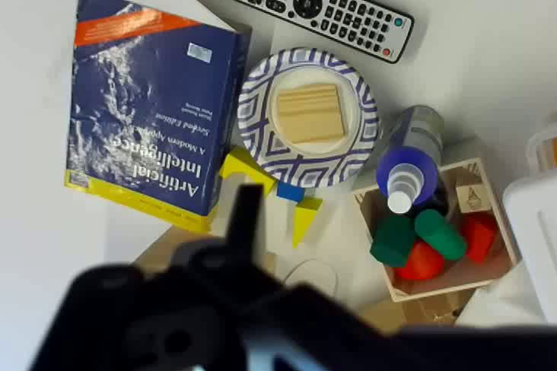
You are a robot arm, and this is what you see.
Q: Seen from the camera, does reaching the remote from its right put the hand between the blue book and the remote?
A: No.
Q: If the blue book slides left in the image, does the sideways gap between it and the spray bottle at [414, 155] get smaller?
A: No.
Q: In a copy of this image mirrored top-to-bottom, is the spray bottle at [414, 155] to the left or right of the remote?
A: Right.
